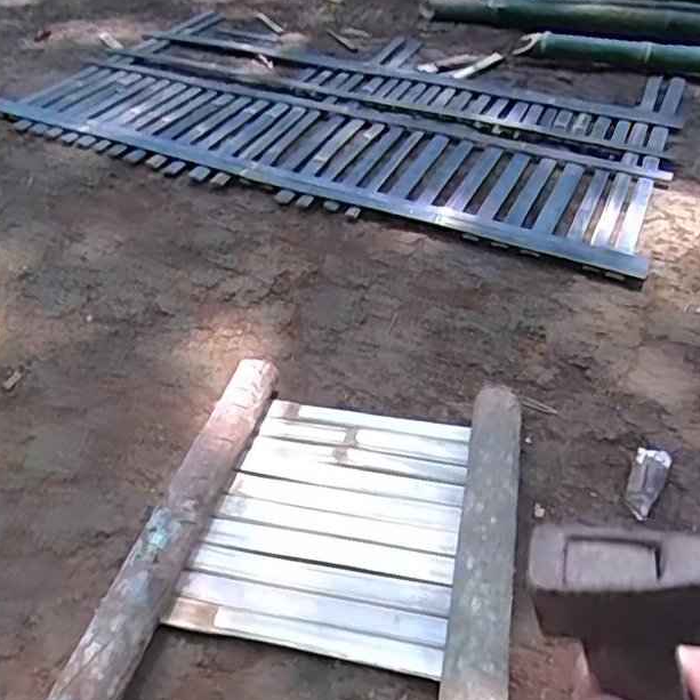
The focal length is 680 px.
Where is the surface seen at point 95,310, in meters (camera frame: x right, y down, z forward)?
(-0.428, -0.068, 1.141)

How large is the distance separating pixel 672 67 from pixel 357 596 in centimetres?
159.4

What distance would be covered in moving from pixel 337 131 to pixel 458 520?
3.321 feet

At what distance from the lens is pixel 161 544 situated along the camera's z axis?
754mm

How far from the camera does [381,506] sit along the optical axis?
85.4 cm

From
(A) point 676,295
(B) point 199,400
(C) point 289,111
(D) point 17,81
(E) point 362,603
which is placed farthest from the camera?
(D) point 17,81

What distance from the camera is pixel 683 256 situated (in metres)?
1.16

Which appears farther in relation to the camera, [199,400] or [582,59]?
[582,59]

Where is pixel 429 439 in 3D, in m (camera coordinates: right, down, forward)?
(0.108, 0.120, 0.919)

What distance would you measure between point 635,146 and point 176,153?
38.81 inches

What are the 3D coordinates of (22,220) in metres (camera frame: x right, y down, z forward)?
(-0.638, -0.252, 1.318)

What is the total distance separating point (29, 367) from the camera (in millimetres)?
1060

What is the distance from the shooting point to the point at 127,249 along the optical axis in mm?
1242

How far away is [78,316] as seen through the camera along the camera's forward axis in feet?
3.72

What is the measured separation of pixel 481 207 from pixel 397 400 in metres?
0.56

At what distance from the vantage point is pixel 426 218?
1.25 m

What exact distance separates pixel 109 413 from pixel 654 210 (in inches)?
40.29

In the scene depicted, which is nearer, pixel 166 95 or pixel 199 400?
pixel 199 400

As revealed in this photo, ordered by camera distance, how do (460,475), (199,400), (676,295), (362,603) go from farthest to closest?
(676,295) > (199,400) > (460,475) > (362,603)

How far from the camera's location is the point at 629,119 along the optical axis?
4.937ft

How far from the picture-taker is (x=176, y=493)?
0.80 metres

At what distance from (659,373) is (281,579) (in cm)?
62.2
